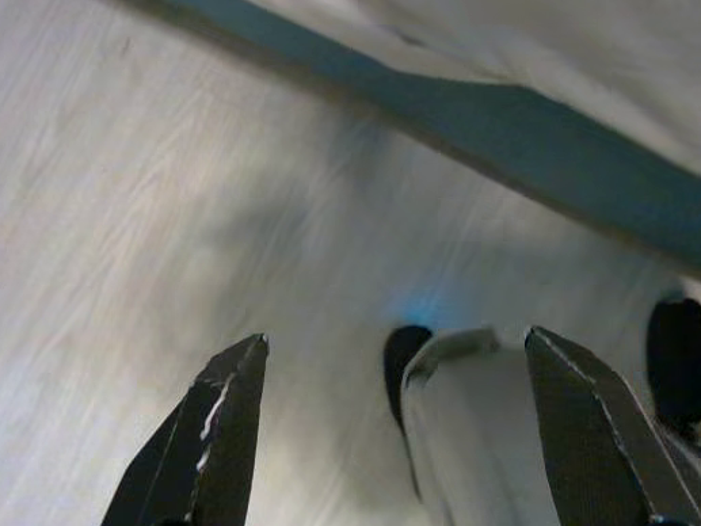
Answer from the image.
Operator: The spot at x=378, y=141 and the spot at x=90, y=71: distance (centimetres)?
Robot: It comes to 34.7 cm.
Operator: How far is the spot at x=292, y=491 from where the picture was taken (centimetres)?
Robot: I'd estimate 59.7 cm.
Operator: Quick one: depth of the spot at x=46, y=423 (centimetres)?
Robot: 60.3 cm or so.
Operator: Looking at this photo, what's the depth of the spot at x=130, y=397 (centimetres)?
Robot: It's about 60.1 cm away.
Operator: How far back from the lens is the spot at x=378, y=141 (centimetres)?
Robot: Estimated at 62.0 cm.
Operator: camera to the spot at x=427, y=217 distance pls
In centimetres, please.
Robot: 61.3 cm, roughly.
